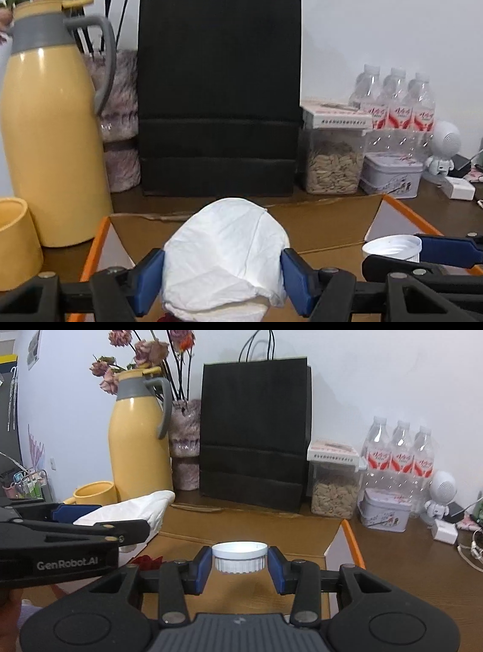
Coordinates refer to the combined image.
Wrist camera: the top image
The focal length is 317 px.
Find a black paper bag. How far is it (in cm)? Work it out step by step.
Location: (219, 92)
Endpoints: (137, 96), (300, 95)
Span in pixels = √((300 - 137)² + (96 - 95)²) = 163 px
Actual span ≈ 24.3 cm
Distance from the camera = focal length × actual span / span in pixels = 317 × 24.3 / 163 = 47.3 cm
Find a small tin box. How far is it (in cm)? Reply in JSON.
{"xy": [390, 174], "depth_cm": 48.7}
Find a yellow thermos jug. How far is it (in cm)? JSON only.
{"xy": [53, 138], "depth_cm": 32.4}
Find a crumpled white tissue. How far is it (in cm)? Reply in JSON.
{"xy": [227, 257], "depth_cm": 13.1}
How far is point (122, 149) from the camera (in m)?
0.50
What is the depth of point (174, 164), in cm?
49.6
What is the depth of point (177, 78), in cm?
44.3
